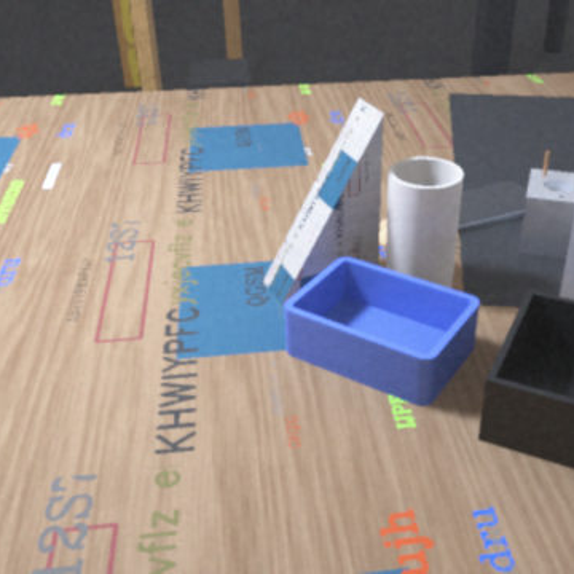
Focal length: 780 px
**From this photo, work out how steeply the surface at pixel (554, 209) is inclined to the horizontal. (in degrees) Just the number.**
90

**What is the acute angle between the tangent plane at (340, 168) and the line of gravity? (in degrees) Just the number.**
31

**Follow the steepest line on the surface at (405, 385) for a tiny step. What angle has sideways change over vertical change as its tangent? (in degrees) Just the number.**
0

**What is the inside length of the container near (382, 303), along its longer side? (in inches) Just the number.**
5

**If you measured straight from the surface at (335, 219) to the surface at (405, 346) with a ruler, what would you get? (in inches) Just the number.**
5

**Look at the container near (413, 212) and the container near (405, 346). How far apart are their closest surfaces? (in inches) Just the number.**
1

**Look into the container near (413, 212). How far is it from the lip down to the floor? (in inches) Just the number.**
4

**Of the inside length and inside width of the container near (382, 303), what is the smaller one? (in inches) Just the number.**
3

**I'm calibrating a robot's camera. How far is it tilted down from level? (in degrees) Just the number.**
33

